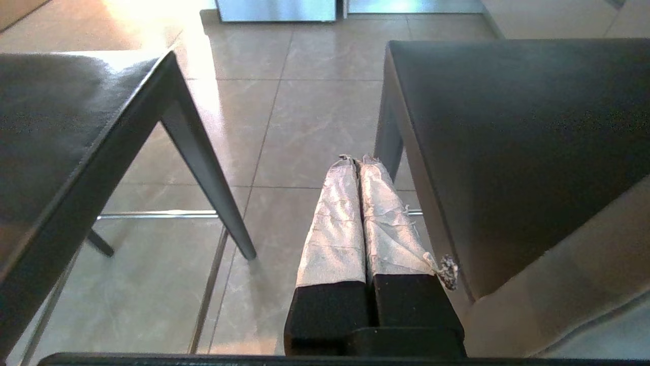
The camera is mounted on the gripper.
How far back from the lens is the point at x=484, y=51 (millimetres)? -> About 423 millimetres.
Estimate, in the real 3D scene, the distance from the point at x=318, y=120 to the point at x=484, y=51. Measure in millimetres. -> About 849 millimetres.
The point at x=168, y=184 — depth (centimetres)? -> About 104.3 centimetres.
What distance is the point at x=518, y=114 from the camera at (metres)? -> About 0.335 metres.
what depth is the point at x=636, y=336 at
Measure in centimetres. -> About 10.7 centimetres.
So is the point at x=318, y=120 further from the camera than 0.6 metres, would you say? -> Yes.
